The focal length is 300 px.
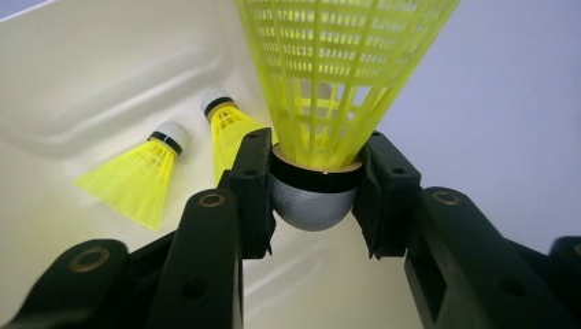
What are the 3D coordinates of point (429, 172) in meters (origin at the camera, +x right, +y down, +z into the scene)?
(0.131, 0.007, 0.280)

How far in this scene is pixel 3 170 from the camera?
235 mm

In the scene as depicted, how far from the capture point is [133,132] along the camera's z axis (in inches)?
9.76

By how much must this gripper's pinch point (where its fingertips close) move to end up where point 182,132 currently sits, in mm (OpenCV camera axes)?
(-90, -21, 129)

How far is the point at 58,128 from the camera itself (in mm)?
239

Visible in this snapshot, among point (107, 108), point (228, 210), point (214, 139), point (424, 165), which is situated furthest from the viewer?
point (424, 165)

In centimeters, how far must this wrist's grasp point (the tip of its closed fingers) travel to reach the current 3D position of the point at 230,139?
11.8

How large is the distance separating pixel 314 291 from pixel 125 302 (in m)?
0.22

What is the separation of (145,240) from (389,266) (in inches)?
8.25

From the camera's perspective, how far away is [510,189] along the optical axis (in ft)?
0.95

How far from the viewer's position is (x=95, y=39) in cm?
24.2

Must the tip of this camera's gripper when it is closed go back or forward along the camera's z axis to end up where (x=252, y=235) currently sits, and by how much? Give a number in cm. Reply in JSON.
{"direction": "back", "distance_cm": 2.5}

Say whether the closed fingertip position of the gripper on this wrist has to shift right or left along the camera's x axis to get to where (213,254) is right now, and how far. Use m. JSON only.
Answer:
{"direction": "left", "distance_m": 0.020}

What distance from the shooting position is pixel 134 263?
68 millimetres

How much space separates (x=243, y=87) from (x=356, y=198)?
0.638 ft

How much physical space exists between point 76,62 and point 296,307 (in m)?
0.27

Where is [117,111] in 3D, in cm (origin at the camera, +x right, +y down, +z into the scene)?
(-14.5, -4.4, 24.7)

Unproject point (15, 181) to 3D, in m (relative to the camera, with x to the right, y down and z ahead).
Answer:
(-0.218, 0.013, 0.235)

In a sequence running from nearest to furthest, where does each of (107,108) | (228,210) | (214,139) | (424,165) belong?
1. (228,210)
2. (214,139)
3. (107,108)
4. (424,165)

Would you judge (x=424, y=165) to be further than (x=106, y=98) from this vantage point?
Yes

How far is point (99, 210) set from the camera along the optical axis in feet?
0.78

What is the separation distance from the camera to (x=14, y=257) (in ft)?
0.75

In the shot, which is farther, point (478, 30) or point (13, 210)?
point (478, 30)

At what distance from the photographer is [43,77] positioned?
23.6 cm

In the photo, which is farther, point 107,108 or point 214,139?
point 107,108

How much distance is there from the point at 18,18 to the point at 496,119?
0.43 metres

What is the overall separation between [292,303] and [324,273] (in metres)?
0.04
